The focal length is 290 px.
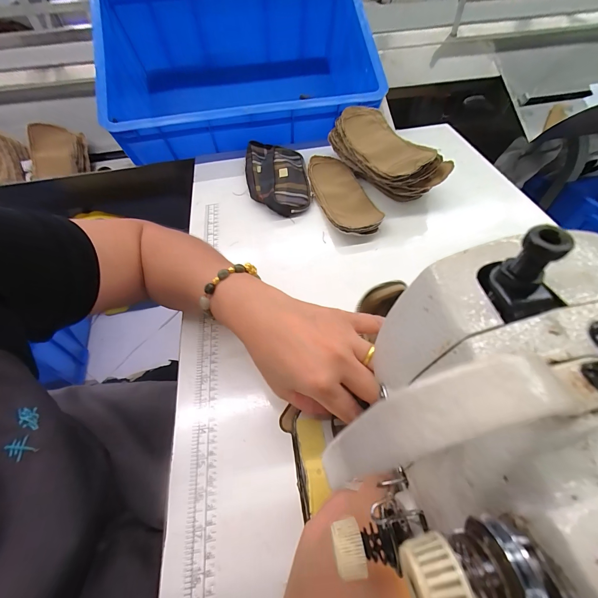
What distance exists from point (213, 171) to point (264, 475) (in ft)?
1.65

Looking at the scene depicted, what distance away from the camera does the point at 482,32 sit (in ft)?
2.71

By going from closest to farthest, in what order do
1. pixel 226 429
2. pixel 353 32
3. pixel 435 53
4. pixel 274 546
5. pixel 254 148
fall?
pixel 274 546 < pixel 226 429 < pixel 254 148 < pixel 353 32 < pixel 435 53

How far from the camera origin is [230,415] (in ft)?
0.91

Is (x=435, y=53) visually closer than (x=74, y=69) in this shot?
No

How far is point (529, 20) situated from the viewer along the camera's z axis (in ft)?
2.67

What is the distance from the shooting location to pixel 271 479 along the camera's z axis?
249mm

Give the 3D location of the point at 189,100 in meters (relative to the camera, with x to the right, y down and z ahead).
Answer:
(-0.297, -0.537, 0.774)

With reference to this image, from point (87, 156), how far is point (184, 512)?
77.6cm

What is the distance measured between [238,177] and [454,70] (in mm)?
782

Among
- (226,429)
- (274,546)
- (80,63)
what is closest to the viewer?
(274,546)

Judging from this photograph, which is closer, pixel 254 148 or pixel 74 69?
pixel 254 148

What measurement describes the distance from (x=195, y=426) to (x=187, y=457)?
0.03 meters

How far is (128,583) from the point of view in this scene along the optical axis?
12.02 inches

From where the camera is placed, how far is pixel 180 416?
281 millimetres

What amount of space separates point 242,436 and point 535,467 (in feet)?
0.82

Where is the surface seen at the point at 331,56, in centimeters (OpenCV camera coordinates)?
(8.4, -62.4, 73.6)

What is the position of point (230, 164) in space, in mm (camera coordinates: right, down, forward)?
(-131, -257, 548)

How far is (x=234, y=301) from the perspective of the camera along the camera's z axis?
254mm

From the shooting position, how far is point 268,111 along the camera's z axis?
1.706ft

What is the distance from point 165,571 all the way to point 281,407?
5.73 inches

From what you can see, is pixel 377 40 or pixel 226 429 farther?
pixel 377 40

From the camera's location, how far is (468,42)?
831 mm
